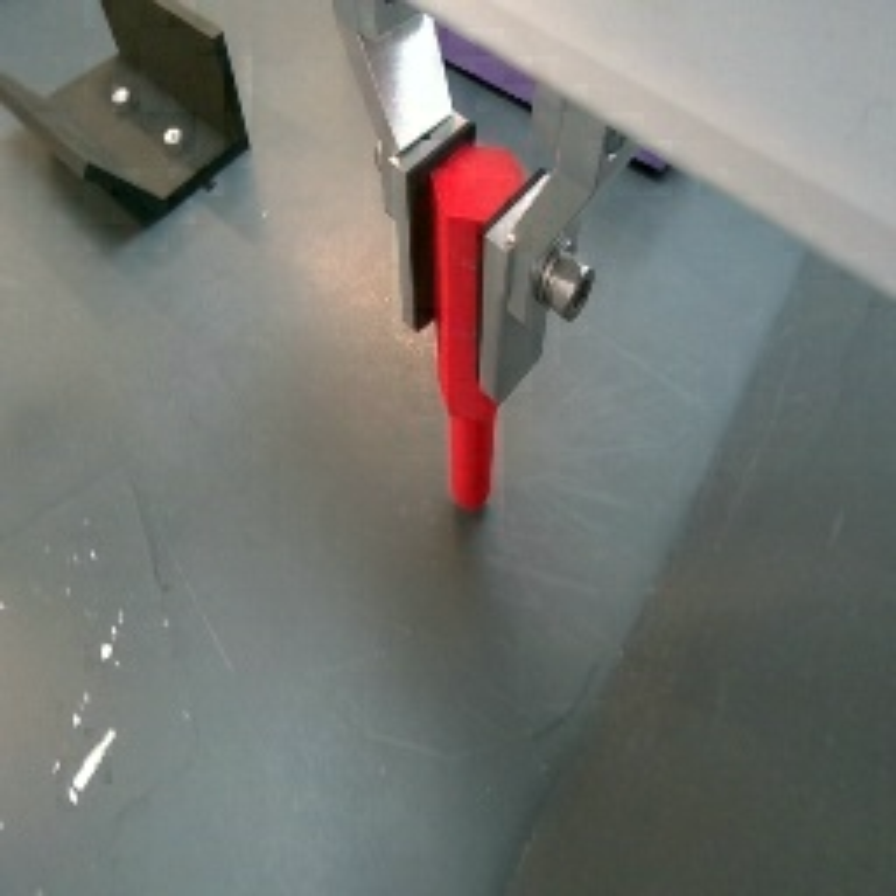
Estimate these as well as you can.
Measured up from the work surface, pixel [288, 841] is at 0mm.
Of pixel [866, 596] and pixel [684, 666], pixel [866, 596] is higher.
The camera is 180mm above the work surface.
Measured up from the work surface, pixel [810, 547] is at 42mm.
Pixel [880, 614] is 57mm above the work surface.
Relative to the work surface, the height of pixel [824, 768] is 55mm.
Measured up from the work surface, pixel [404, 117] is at 109mm.
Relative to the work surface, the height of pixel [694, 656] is 26mm.
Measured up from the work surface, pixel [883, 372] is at 44mm.
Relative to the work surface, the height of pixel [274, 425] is 0mm.
